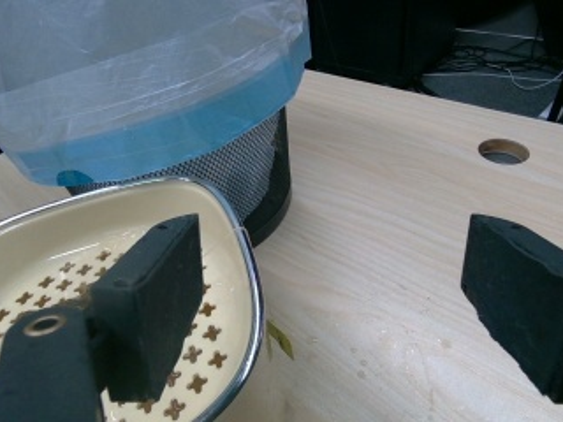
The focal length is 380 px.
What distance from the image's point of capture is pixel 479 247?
90 millimetres

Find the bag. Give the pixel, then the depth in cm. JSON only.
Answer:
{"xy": [146, 87], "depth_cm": 17.7}

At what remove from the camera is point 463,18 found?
7.025 feet

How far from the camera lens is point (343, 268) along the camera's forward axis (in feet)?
1.013

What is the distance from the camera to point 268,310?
290 mm

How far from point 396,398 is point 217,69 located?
21.2 centimetres

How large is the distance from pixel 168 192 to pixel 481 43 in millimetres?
2448

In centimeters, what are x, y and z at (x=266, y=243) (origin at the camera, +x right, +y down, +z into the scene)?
(-1.3, 2.9, 34.3)

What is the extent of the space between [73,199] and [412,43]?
181.5 cm

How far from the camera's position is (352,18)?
5.558 ft

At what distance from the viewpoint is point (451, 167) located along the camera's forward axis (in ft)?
1.270

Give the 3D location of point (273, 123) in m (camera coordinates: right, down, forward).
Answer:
(-0.006, -0.075, 0.332)

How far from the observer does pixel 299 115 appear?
20.35 inches

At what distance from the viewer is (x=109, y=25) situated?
164 mm

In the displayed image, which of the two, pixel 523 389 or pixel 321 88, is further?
pixel 321 88

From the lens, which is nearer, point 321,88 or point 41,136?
point 41,136

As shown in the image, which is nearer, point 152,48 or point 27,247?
point 152,48

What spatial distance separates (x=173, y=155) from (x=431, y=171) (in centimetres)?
28.6
